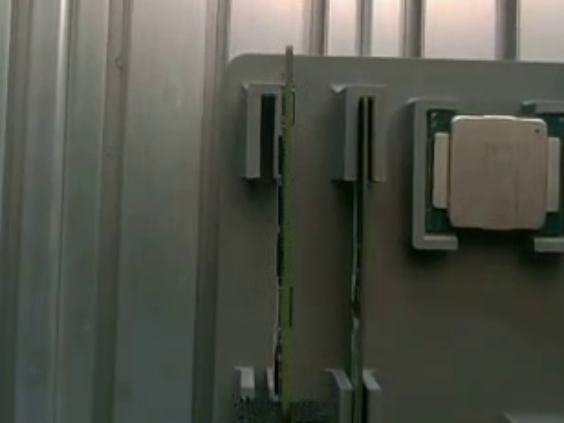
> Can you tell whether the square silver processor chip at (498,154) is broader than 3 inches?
Nope.
